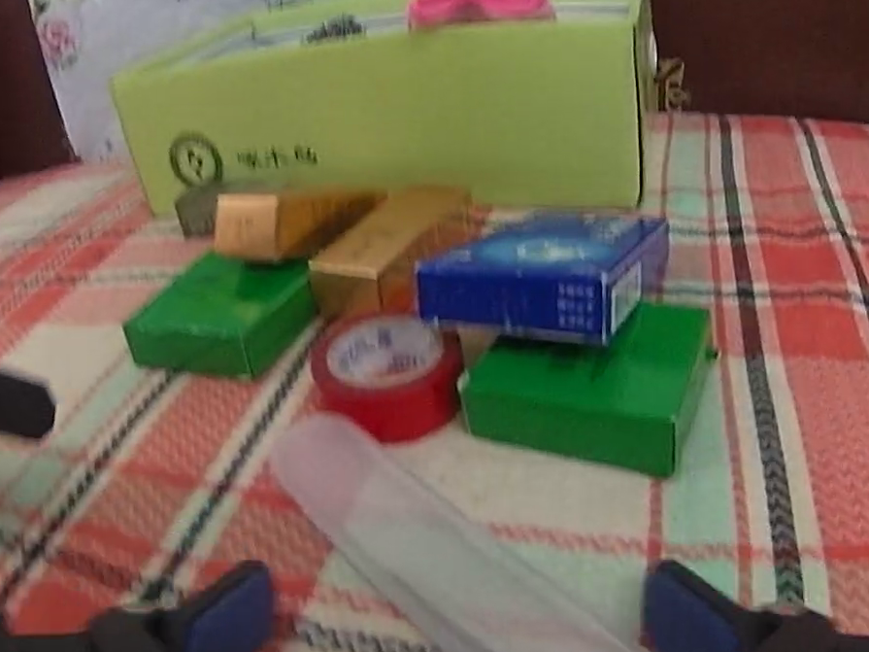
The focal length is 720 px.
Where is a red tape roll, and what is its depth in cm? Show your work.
Position in the image: (391, 374)
Opposite edges: (314, 378), (458, 378)
Size in pixels = 458 − 314 = 144 px
True size ≈ 4.3 cm
Distance = focal length × true size ÷ size in pixels = 720 × 4.3 ÷ 144 = 21.5 cm
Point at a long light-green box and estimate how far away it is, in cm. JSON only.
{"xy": [326, 88], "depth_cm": 30.8}
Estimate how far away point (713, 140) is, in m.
0.368
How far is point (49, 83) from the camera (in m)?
0.523
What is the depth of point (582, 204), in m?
0.315
